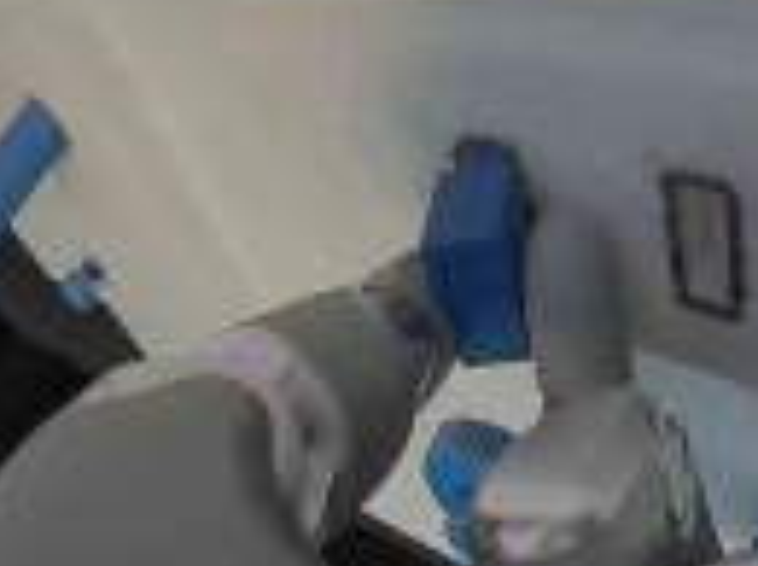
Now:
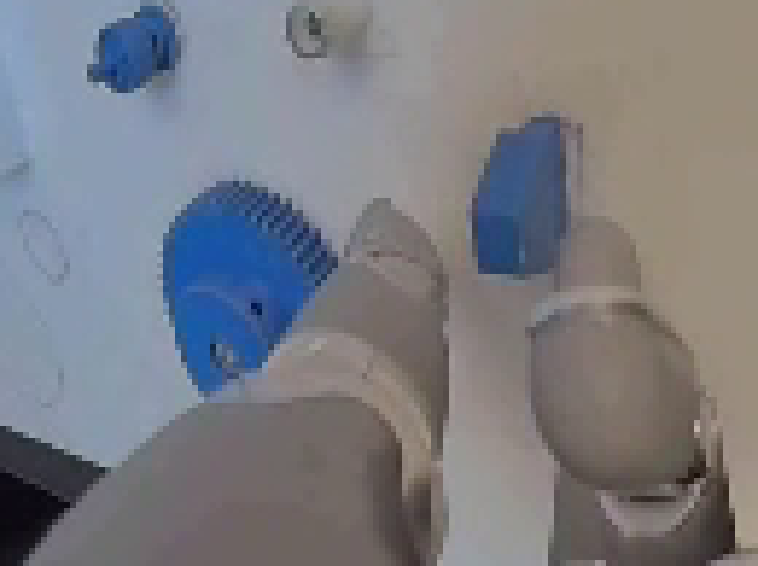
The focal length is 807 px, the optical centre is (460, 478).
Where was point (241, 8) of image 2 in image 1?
hidden
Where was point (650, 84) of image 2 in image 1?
out of view
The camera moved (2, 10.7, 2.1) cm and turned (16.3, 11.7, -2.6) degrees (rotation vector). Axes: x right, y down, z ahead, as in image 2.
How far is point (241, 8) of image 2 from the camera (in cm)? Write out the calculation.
In image 1: hidden, so can't triangulate
Depth ≈ 15.9 cm
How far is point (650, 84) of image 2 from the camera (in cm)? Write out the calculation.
In image 1: out of view, so can't triangulate
Depth ≈ 13.1 cm
